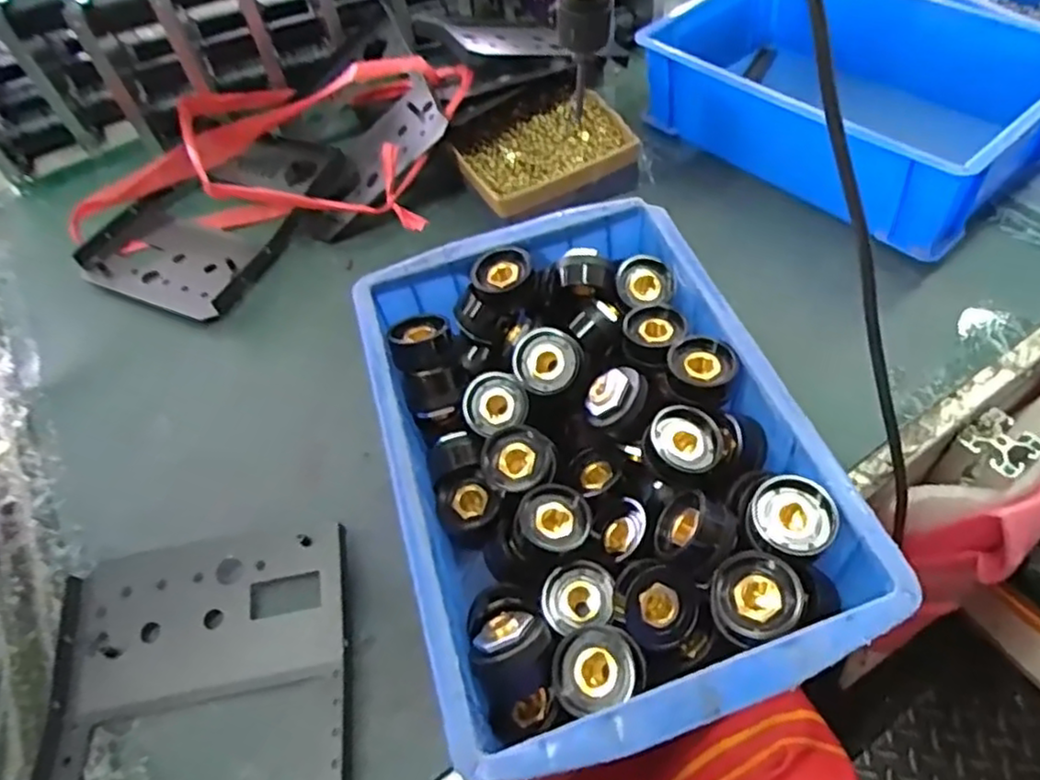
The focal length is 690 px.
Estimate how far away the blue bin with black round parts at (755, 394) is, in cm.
38.7
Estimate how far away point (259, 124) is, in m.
0.536
